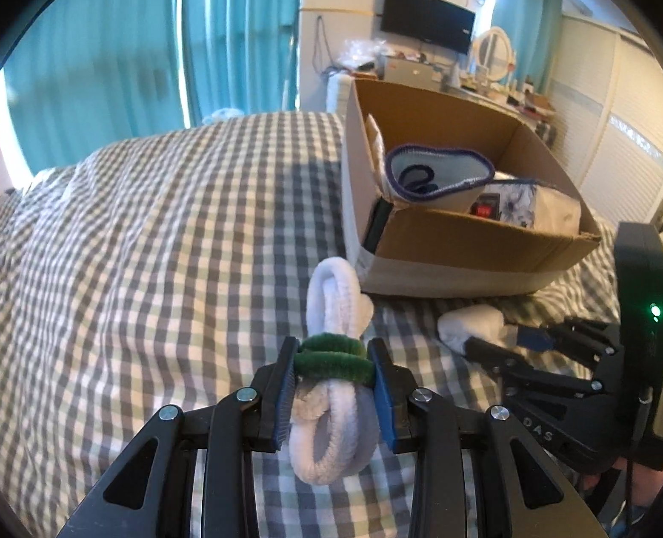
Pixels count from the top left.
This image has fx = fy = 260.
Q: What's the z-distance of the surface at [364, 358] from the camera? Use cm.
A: approximately 10.4cm
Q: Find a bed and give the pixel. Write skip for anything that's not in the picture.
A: [143, 248]
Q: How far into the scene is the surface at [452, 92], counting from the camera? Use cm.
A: approximately 144.2cm
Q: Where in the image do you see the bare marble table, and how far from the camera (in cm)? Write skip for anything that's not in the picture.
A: skip
